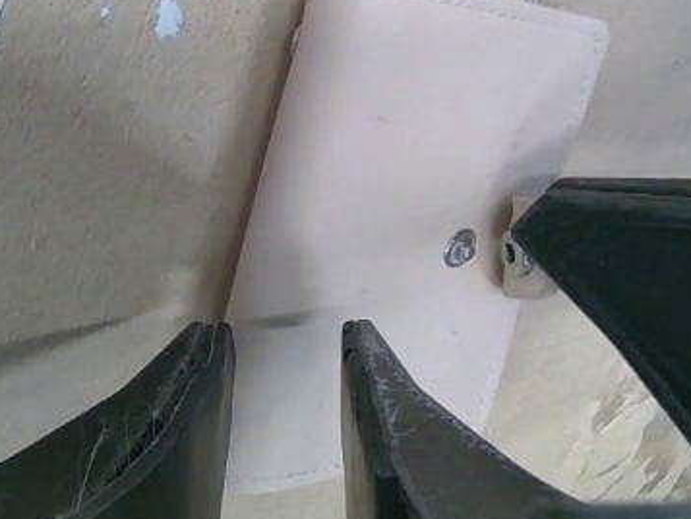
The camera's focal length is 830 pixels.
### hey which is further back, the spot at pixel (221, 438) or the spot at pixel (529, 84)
the spot at pixel (529, 84)

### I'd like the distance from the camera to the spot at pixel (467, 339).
around 206 mm

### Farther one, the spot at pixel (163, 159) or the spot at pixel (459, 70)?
the spot at pixel (459, 70)

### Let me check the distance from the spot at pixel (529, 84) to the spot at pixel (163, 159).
around 83 mm

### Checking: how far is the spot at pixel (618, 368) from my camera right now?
around 282 mm

